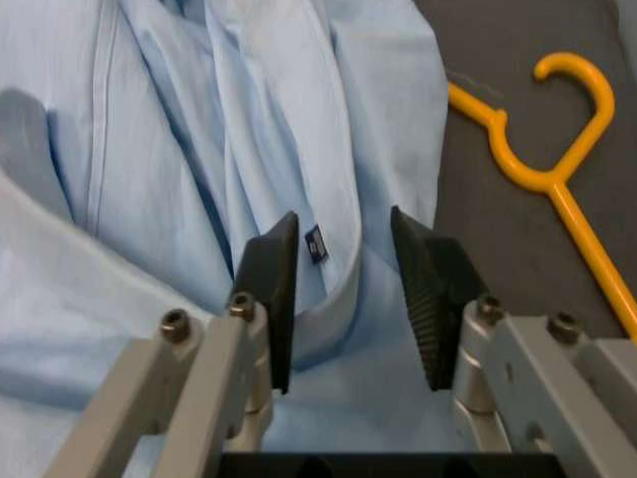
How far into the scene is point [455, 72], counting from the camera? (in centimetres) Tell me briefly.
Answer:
Somewhere near 25.5 centimeters.
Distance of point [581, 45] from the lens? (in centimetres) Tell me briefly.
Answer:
Depth: 27.6 centimeters.
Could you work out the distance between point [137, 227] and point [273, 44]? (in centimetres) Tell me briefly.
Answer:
Estimated: 10.7 centimeters.
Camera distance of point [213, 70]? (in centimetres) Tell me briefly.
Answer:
It's roughly 19.8 centimeters from the lens.
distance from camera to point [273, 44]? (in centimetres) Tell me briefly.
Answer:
Looks like 18.8 centimeters.
